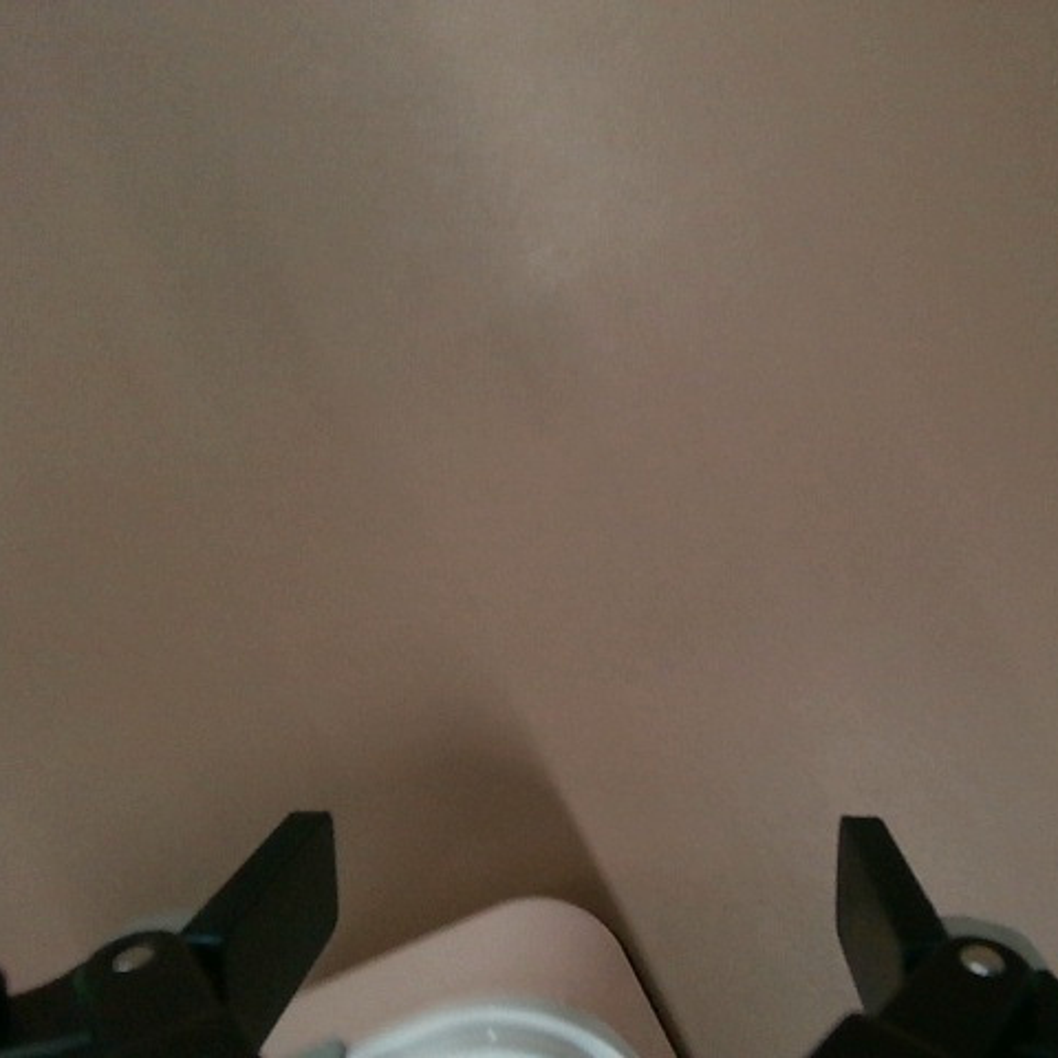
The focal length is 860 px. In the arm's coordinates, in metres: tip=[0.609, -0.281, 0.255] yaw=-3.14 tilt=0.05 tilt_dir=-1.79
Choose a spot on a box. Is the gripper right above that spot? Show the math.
Box: at (503, 970)
Spot straight below the gripper: (613, 649)
Error right in the picture: about -0.043 m
Error up in the picture: about -0.110 m
Picture right, in the arm's axes = (cos(yaw), sin(yaw)) = (cos(-3.14), sin(-3.14)) = (-1.000, -0.002)
Picture up, in the arm's axes = (-sin(yaw), cos(yaw)) = (0.002, -1.000)
Move = error right * picture right + error up * picture up = -0.043 * (-1.000, -0.002) + (-0.110) * (0.002, -1.000) = (0.043, 0.110) m
New position = tip + move = (0.609, -0.281) + (0.043, 0.110) = (0.652, -0.171) m
Length of the move = sqrt(0.043^2 + 0.110^2) = 0.118 m
Lined up (within 0.02 m)? 0.118 >= 0.02, so no
